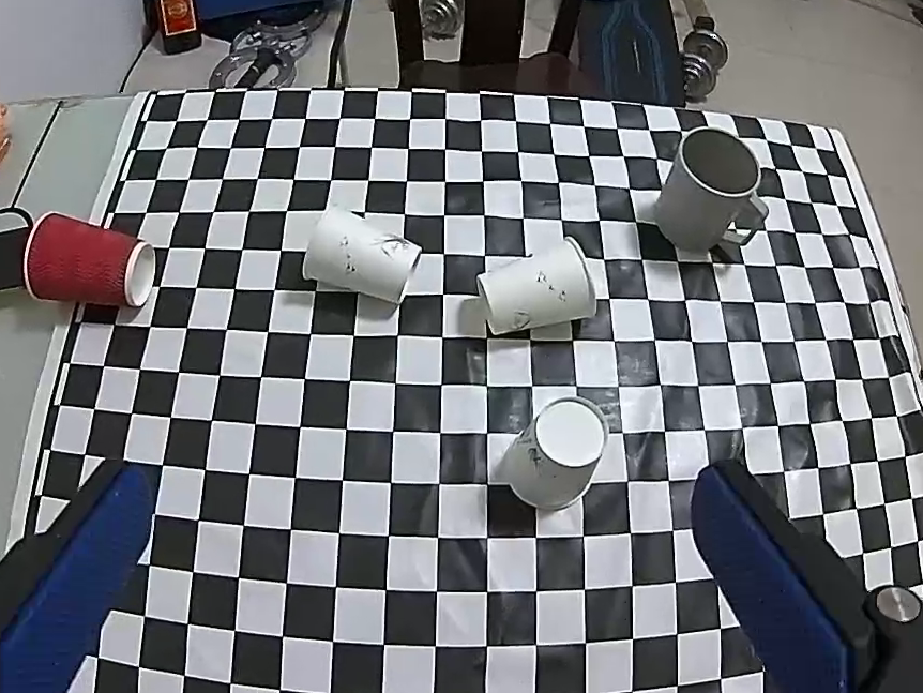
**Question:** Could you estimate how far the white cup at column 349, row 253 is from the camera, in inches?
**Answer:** 22.2 in

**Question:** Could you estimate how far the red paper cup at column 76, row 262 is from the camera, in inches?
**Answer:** 21.6 in

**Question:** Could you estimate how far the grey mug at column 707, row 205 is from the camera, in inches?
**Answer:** 22.5 in

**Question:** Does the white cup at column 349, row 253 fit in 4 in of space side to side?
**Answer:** yes

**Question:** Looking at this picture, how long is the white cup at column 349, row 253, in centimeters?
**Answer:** 9.2 cm

